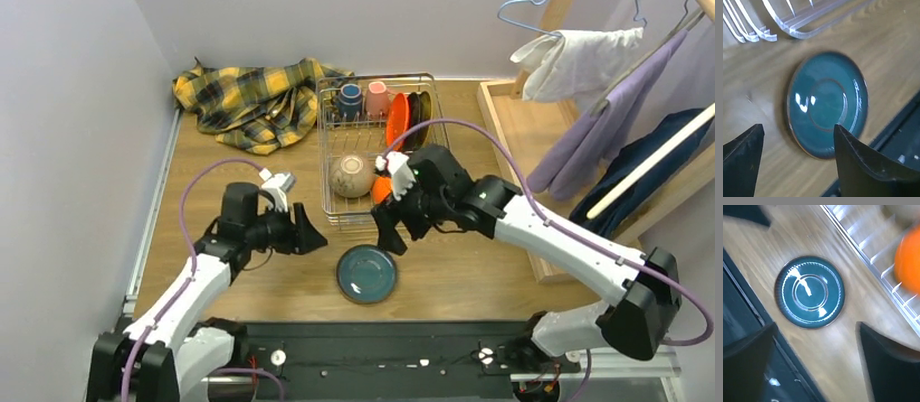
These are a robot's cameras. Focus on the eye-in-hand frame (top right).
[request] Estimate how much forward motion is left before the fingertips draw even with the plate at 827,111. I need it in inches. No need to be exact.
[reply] 4
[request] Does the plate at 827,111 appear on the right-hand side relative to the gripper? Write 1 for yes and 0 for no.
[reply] 1
